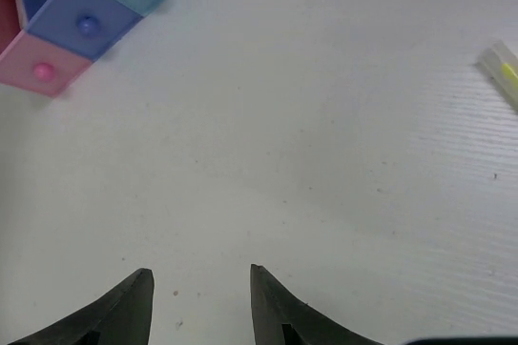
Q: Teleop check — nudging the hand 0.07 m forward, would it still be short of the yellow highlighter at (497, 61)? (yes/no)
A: yes
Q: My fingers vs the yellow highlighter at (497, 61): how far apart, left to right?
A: right: 161 mm
